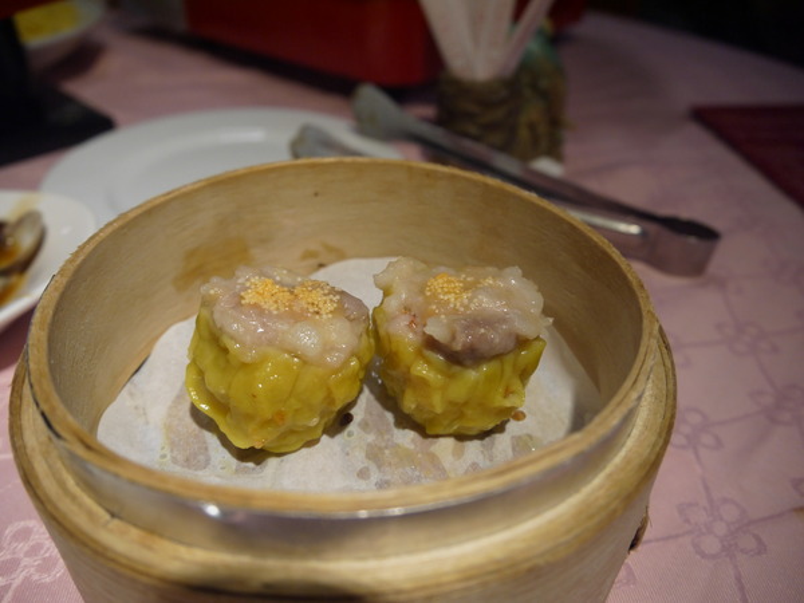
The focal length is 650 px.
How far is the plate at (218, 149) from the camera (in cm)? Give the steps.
Opposite edges: (42, 190), (346, 121)
True size ~ 16.7 cm
Apparent size = sqrt((346 - 42)**2 + (190 - 121)**2) = 312 px
Distance from the camera = focal length * true size / apparent size = 650 * 16.7 / 312 = 34.8 cm
